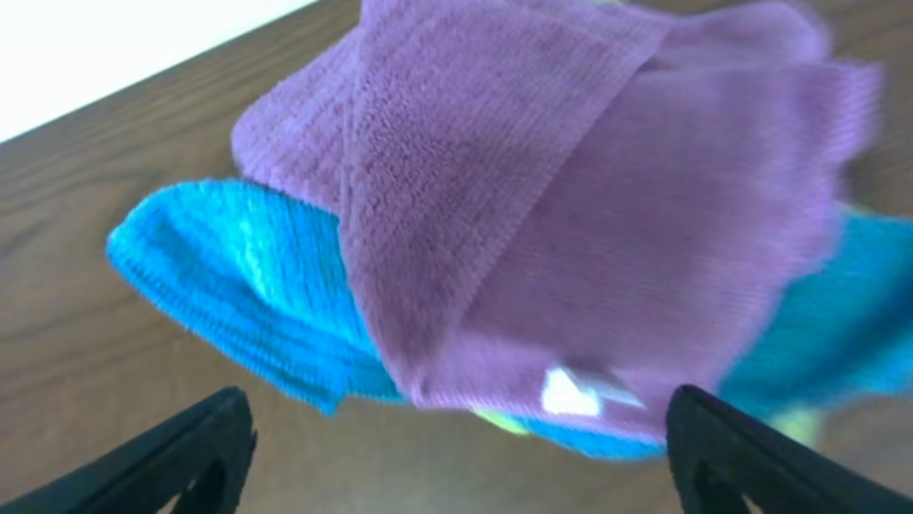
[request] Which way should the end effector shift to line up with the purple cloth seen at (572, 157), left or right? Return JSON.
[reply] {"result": "right"}
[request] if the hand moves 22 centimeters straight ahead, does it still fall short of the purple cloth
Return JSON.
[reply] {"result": false}
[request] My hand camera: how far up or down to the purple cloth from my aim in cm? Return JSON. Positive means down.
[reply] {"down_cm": -3.4}
